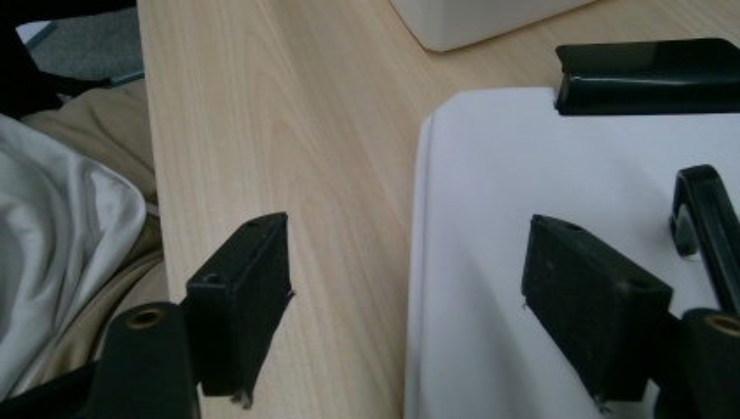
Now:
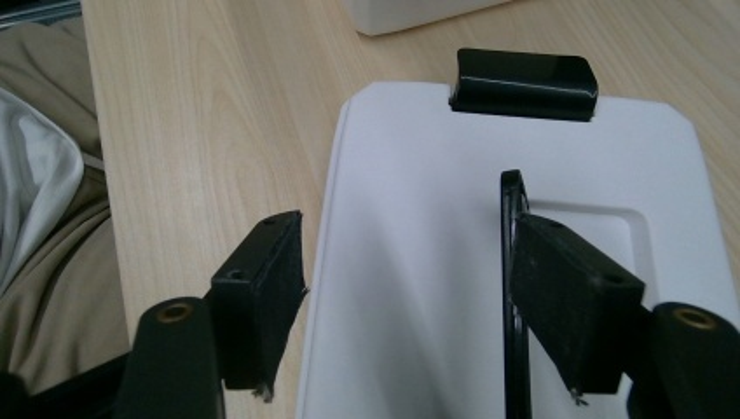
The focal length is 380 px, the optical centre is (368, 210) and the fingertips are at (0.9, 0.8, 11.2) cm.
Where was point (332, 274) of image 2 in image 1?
[433, 303]
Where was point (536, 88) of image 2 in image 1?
[667, 81]
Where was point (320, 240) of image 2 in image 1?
[415, 267]
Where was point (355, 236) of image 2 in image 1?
[451, 262]
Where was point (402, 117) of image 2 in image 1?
[499, 128]
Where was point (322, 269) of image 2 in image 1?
[421, 298]
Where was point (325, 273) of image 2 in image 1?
[426, 301]
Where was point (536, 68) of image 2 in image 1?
[660, 59]
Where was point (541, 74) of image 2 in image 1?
[667, 64]
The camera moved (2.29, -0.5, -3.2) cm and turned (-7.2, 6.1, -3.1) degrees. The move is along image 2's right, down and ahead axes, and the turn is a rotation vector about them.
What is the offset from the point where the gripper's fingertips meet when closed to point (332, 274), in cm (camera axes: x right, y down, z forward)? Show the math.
Match in image 1: (433, 303)
Lens distortion: small
Corrected for the turn = (433, 303) rotated by (7.2, -6.1, 3.1) degrees = (387, 255)
Shift in x = 387 − 332 = 55 px
Pixels from centre = 387 − 368 = 19 px
Depth = (focal length × move right − pixels from centre × move ahead) / shift = (380 × 2.29 − 19 × (-3.2)) / 55 = (870.2 − (-60.8)) / 55 = 931 / 55 = 16.9 cm
Right of the camera = (x − centre x) × depth / focal length = (332 − 368) × 16.9 / 380 = -1.6 cm
Down from the camera = (y − centre y) × depth / focal length = (274 − 210) × 16.9 / 380 = 2.8 cm
From the fingertips = (right, down, depth) − fingertips = (-1.6, 2.8, 16.9) − (0.9, 0.8, 11.2) = (-2.5, 2.0, 5.7) cm
Is that point where the fingertips would close? no
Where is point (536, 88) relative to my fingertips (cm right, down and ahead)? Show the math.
Match in image 1: (667, 81)
Lens distortion: small
Corrected for the turn = (667, 81) rotated by (7.2, -6.1, 3.1) degrees = (626, 53)
Shift in x = 626 − 536 = 90 px
Pixels from centre = 626 − 368 = 258 px
Depth = (focal length × move right − pixels from centre × move ahead) / shift = (380 × 2.29 − 258 × (-3.2)) / 90 = (870.2 − (-825.6)) / 90 = 1695.8 / 90 = 18.8 cm
Right of the camera = (x − centre x) × depth / focal length = (536 − 368) × 18.8 / 380 = 8.3 cm
Down from the camera = (y − centre y) × depth / focal length = (88 − 210) × 18.8 / 380 = -6.0 cm
From the fingertips = (right, down, depth) − fingertips = (8.3, -6.0, 18.8) − (0.9, 0.8, 11.2) = (7.4, -6.8, 7.6) cm
Is that point where the fingertips would close? no
